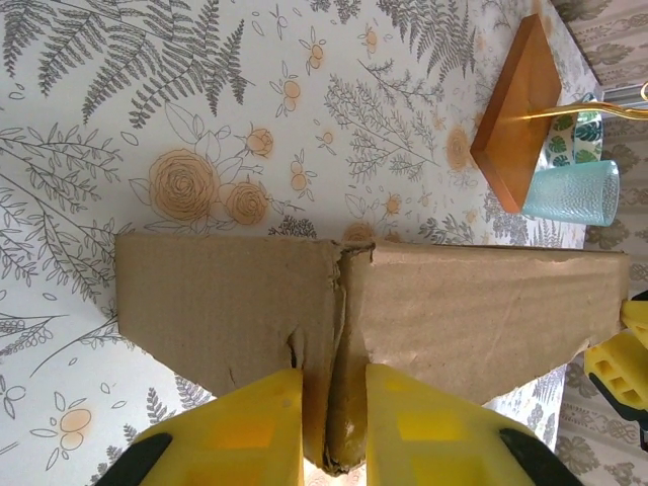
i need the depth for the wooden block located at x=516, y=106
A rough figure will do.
45 cm from the camera.
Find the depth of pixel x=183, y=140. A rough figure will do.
That's 22 cm.
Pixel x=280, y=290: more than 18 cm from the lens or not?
no
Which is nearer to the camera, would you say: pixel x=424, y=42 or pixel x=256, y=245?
Pixel x=256, y=245 is closer.
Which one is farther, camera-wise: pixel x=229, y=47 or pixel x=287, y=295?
Pixel x=229, y=47 is more distant.
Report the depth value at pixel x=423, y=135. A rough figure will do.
It's roughly 36 cm from the lens.
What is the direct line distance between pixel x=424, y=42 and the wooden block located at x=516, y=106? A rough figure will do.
Close to 16 cm.
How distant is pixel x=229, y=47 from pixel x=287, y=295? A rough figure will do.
roughly 19 cm
